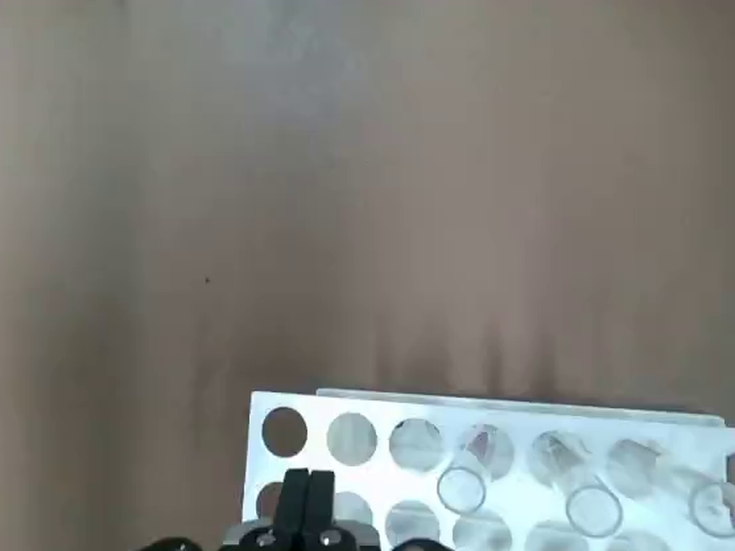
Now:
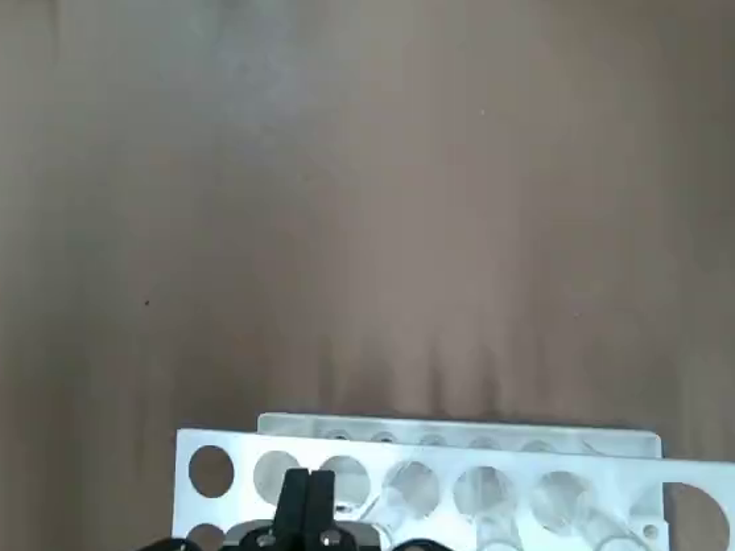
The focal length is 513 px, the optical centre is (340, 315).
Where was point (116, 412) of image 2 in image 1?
[175, 386]
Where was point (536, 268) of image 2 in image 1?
[596, 252]
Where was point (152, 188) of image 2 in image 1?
[215, 172]
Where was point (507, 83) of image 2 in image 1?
[569, 72]
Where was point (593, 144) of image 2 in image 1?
[656, 131]
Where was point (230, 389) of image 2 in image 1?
[288, 365]
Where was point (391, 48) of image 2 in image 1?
[453, 38]
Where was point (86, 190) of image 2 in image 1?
[151, 174]
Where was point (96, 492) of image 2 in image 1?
[154, 462]
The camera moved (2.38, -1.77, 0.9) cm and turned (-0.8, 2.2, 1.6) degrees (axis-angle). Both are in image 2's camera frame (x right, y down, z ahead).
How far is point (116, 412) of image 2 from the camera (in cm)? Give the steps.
Same point in image 1: (175, 386)
Lens distortion: small
Without the rotation = (175, 386) rotated by (0.8, -2.2, -1.6) degrees = (155, 385)
Parallax in x = 155 - 116 = 39 px
Pixels from centre = 155 - 340 = -185 px
Depth = (focal length × move right - pixels from centre × move ahead) / parallax = (513 × 2.38 - (-185) × 0.9) / 39 = (1220.94 - (-166.5)) / 39 = 1387.44 / 39 = 35.6 cm
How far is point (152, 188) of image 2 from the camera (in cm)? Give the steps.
Same point in image 1: (215, 172)
Lens distortion: small
Without the rotation = (215, 172) rotated by (0.8, -2.2, -1.6) degrees = (189, 167)
Parallax in x = 189 - 152 = 37 px
Pixels from centre = 189 - 340 = -151 px
Depth = (focal length × move right - pixels from centre × move ahead) / parallax = (513 × 2.38 - (-151) × 0.9) / 37 = (1220.94 - (-135.9)) / 37 = 1356.84 / 37 = 36.7 cm
